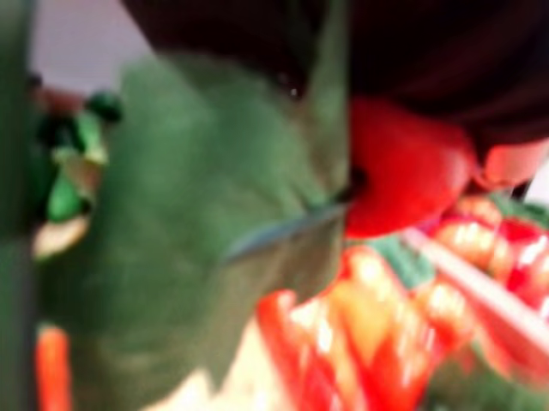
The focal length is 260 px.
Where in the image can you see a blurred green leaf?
(181, 232)

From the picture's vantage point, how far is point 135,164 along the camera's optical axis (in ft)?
0.23

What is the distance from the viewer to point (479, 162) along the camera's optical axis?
0.331ft

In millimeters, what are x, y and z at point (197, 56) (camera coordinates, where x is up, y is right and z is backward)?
(45, -24, -74)

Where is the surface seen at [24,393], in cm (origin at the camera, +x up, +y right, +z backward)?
(-4.2, -6.0, -5.9)

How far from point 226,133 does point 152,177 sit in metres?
0.02

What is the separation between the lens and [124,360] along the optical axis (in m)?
0.08

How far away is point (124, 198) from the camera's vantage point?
7.3cm

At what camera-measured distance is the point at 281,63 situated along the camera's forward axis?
0.08 m

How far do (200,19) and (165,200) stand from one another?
0.05 m

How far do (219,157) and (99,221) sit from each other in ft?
0.13

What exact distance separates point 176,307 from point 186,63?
0.07 m

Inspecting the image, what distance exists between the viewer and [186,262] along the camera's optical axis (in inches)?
3.01

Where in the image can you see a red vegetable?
[403, 175]

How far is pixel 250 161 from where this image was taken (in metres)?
0.07

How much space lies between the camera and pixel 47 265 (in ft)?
0.26

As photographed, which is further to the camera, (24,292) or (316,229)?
(316,229)

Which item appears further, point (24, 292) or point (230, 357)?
point (230, 357)
